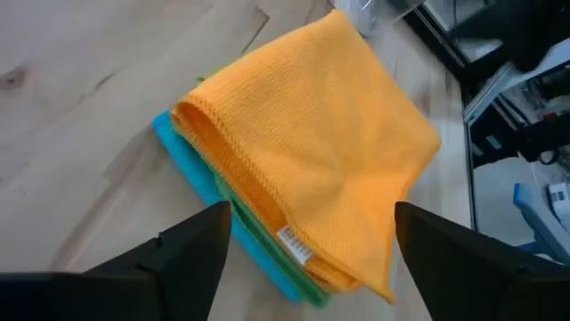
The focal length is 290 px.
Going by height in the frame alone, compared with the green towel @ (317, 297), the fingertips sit higher.
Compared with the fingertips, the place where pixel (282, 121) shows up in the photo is higher.
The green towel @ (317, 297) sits 9.2 centimetres from the gripper's fingertips.
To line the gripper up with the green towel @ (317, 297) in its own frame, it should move 0.8 centimetres to the right and 8.2 centimetres down.
